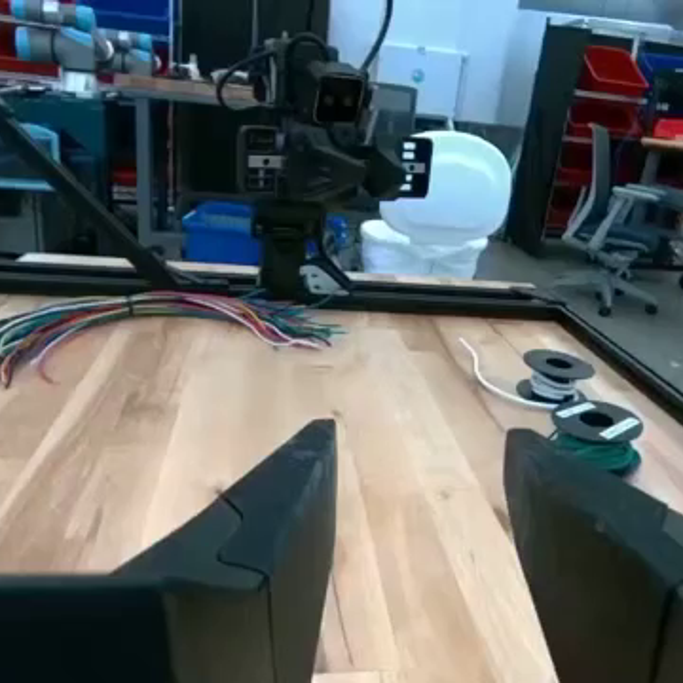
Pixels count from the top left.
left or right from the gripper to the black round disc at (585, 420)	Right
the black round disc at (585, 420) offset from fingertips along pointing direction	0.331m
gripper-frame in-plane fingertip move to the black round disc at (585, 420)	Right by 0.157m, down by 0.167m
